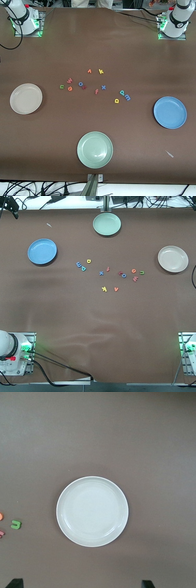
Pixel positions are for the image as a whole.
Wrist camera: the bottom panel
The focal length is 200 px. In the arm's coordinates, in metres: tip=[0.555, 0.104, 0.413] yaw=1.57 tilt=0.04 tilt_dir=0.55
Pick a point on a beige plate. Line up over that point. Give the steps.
Beige plate: at (92, 511)
Going straight down, the gripper lands at: (89, 510)
Gap right in the image ≈ 0.009 m
Gap up in the image ≈ -0.003 m
Image right, in the arm's axes = (cos(yaw), sin(yaw)) = (cos(1.57), sin(1.57)) = (0.001, 1.000)
Image up, in the arm's axes = (-sin(yaw), cos(yaw)) = (-1.000, 0.001)
Move = gap right × image right + gap up × image up = 0.009 × (0.001, 1.000) + (-0.003) × (-1.000, 0.001) = (0.003, 0.009) m
Goal = tip + move = (0.555, 0.104) + (0.003, 0.009) = (0.558, 0.113) m
Length of the move = √(0.003² + 0.009²) = 0.009 m
Lined up before moving (within 0.02 m)? 0.009 < 0.02, so yes
